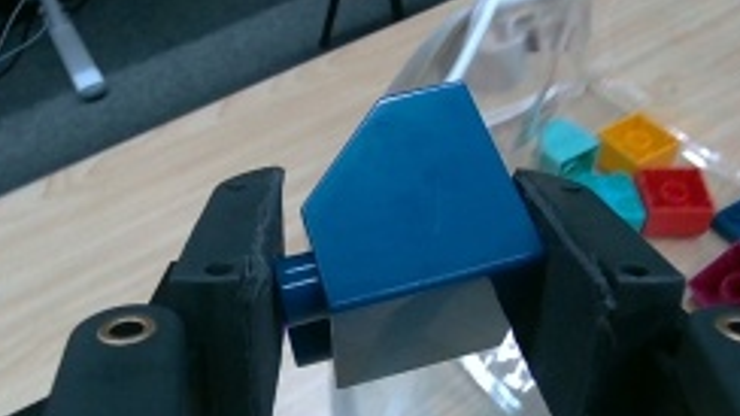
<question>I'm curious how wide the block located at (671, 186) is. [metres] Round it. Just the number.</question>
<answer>0.03</answer>
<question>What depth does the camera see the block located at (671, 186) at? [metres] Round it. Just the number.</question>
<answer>0.34</answer>
